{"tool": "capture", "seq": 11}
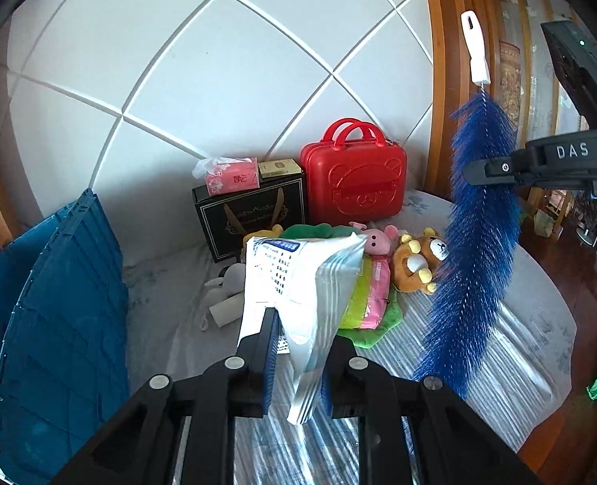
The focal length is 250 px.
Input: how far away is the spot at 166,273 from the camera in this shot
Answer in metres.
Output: 0.610
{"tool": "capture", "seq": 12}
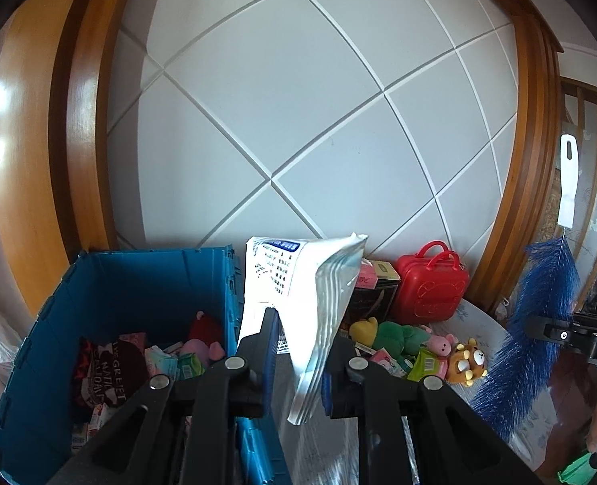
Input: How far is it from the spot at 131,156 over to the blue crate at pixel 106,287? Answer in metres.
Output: 0.344
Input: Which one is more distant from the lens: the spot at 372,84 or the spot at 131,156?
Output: spot at 372,84
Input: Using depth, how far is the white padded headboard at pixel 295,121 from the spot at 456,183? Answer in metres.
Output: 0.667
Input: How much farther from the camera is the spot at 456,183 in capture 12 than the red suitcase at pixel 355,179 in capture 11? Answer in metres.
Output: 0.192
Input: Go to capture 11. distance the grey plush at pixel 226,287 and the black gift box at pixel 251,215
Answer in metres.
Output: 0.194
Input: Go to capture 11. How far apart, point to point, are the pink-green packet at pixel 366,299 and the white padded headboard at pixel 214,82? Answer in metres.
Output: 0.617
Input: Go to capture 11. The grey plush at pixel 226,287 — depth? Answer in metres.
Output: 0.488
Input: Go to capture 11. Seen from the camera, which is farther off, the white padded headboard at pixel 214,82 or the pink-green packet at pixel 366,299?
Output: white padded headboard
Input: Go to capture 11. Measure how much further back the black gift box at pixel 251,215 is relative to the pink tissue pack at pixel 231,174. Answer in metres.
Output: 0.081
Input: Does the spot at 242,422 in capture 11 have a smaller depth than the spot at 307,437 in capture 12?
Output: Yep
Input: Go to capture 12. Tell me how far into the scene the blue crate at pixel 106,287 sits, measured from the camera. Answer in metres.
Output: 0.487
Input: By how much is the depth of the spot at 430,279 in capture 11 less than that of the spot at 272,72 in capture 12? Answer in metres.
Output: 0.085
